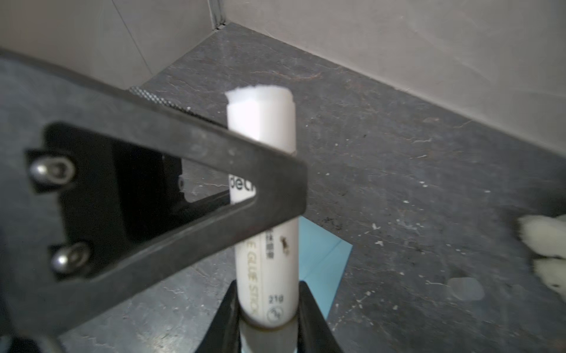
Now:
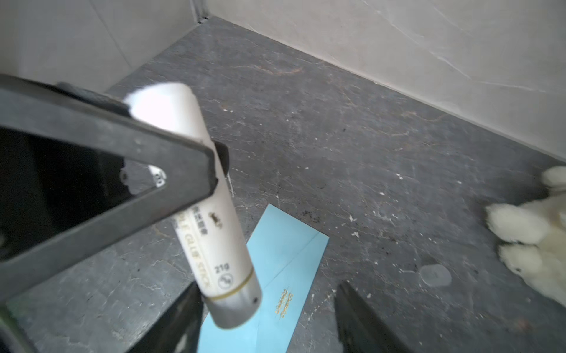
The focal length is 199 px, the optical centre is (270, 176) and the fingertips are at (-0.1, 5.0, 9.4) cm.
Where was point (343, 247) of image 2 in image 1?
[367, 256]
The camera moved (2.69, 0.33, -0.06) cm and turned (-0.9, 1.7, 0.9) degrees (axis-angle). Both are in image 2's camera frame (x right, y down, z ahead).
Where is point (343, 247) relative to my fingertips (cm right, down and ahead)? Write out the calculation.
Same point in image 1: (367, 256)
Lens distortion: small
Without the rotation = (367, 256) rotated by (0.9, -1.7, -0.9) degrees = (360, 250)
Shift in x = 360 - 343 = 17 px
Pixels from centre = 360 - 270 = 90 px
Depth = (focal length · move right - pixels from centre · move ahead) / shift = (199 · 2.69 - 90 · (-0.06)) / 17 = (535.31 - (-5.4)) / 17 = 540.71 / 17 = 31.8 cm
Right of the camera ≈ 11.7 cm
Down from the camera ≈ 10.7 cm
From the fingertips = (right, down, depth) - fingertips = (11.7, 10.7, 31.8) - (-0.1, 5.0, 9.4) = (11.8, 5.7, 22.4) cm
Between the fingers? no
